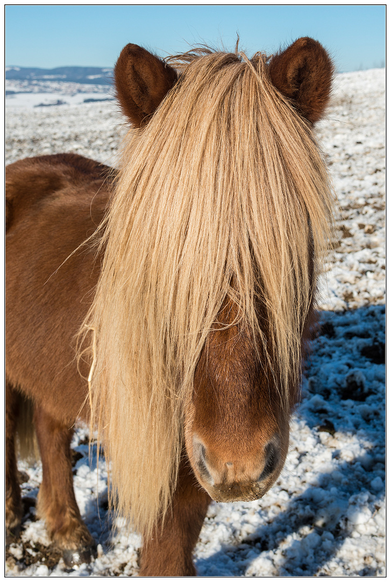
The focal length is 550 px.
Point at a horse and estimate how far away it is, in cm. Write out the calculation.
Position in the image: (172, 293)
Endpoints: (87, 559), (237, 49)
Size in pixels = sqrt((237 - 87)**2 + (559 - 49)**2) = 532 px
True size ~ 75.0 cm
Distance = focal length * true size / size in pixels = 550 * 75.0 / 532 = 77.5 cm
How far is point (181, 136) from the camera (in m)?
0.748
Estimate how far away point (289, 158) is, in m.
0.758
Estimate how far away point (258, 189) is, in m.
0.724
